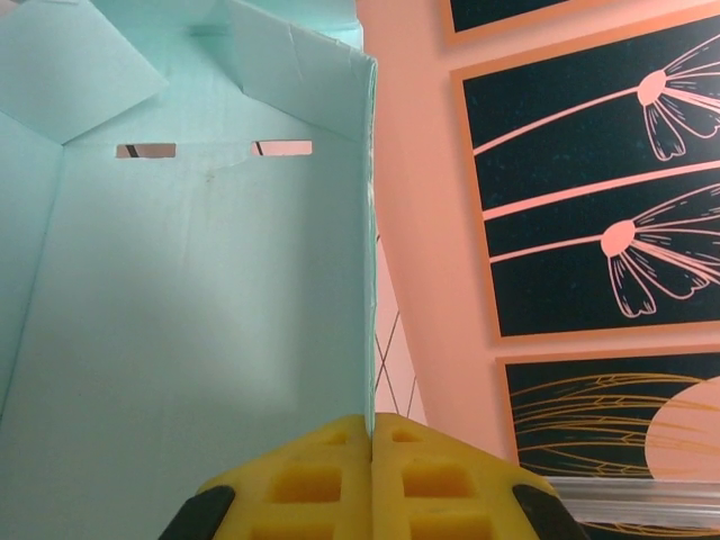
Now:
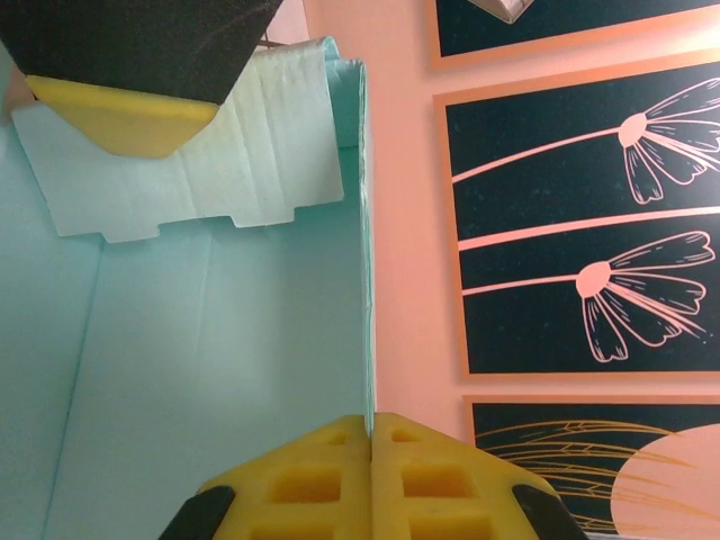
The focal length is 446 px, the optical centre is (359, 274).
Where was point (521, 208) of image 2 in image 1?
[543, 175]
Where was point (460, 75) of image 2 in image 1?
[475, 49]
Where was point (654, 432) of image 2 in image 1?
[685, 381]
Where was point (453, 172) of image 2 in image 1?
[474, 145]
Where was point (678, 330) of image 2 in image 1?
[706, 281]
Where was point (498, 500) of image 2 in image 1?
on the gripper
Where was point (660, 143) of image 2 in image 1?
[681, 98]
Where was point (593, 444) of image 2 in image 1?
[625, 396]
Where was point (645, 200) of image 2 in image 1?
[667, 157]
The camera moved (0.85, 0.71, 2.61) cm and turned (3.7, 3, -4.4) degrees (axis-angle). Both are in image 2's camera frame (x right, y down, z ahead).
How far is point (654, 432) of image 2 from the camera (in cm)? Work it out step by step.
In image 1: (685, 381)
Lens distortion: small
Without the rotation = (685, 381) rotated by (-3.7, -3, 4.4) degrees = (646, 431)
Disparity in x = 646 − 654 = -8 px, too small to triangulate
Depth by eye ≈ 51.3 cm
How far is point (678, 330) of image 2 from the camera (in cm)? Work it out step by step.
In image 1: (706, 281)
Lens distortion: small
Without the rotation = (706, 281) rotated by (-3.7, -3, 4.4) degrees = (669, 334)
Disparity in x = 669 − 678 = -9 px, too small to triangulate
Depth by eye ≈ 46.3 cm
